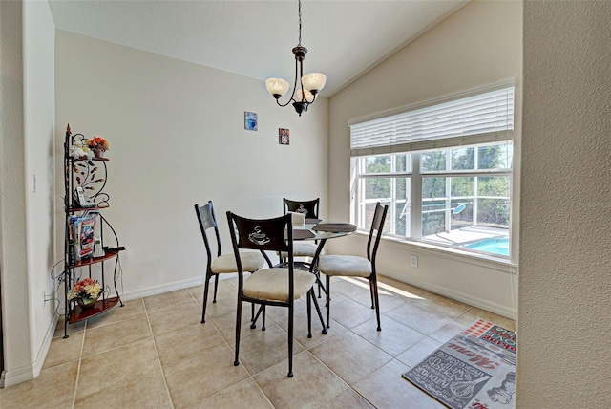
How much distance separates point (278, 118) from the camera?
3705 millimetres

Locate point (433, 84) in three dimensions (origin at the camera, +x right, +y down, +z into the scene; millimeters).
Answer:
(1325, -1236, 2893)

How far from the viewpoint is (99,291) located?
240cm

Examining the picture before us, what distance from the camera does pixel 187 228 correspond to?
3.12 m

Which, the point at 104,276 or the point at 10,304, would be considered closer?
the point at 10,304

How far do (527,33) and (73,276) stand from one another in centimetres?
329

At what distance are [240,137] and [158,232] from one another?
1.42 meters

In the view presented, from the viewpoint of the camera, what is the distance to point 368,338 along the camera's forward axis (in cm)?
213

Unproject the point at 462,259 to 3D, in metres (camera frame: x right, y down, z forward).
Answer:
(1.54, 0.54, 2.75)

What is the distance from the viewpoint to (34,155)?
5.96 feet

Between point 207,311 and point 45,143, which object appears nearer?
point 45,143

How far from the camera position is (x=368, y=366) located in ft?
5.92

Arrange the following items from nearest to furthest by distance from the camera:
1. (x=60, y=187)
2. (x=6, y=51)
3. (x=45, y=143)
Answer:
(x=6, y=51)
(x=45, y=143)
(x=60, y=187)

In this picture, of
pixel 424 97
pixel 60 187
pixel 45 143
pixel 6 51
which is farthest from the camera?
pixel 424 97

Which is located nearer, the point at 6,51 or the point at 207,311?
the point at 6,51

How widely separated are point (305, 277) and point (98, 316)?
190 centimetres

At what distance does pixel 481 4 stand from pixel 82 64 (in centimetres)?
361

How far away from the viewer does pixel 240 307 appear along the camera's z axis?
1.84 meters

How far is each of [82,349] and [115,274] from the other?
0.85m

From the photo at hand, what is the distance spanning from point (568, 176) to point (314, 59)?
2996 millimetres

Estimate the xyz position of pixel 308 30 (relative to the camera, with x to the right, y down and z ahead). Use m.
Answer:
(0.03, -1.71, 2.76)

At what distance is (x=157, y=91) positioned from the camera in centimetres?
288

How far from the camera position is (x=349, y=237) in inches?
159
